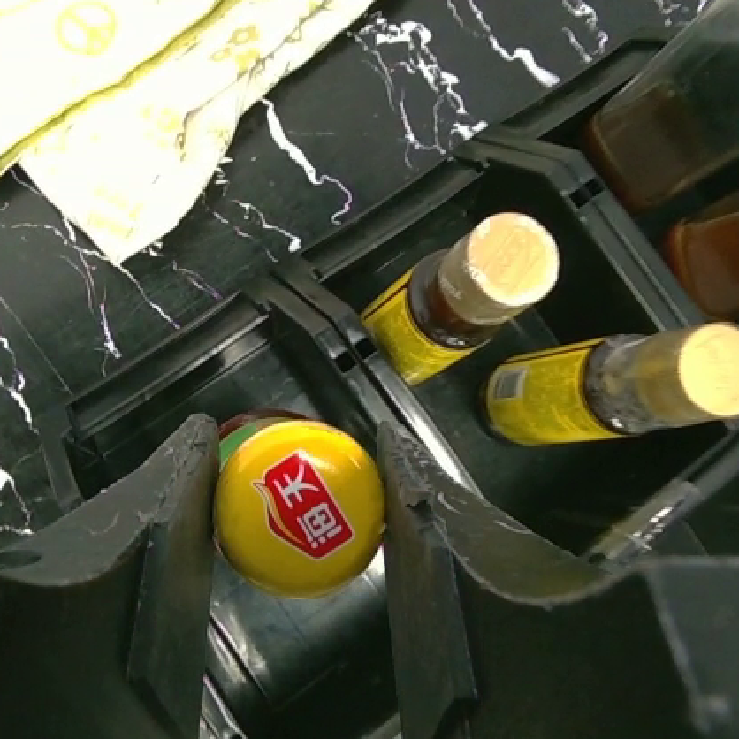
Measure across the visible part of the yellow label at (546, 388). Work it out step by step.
Physical size ≈ 3.8 cm
Endpoints: (541, 353), (555, 442)
Size in the image = √((555 − 541)² + (442 − 353)²) = 90 px
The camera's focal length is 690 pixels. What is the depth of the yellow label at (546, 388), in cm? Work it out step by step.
Distance from the camera = focal length × physical size ÷ size in the image = 690 × 3.8 ÷ 90 = 29.1 cm
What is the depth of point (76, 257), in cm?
33.6
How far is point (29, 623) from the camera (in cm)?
4.5
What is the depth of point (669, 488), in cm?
27.0
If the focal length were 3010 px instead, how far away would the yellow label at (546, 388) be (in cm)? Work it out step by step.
Distance from the camera = focal length × physical size ÷ size in the image = 3010 × 3.8 ÷ 90 = 127.1 cm
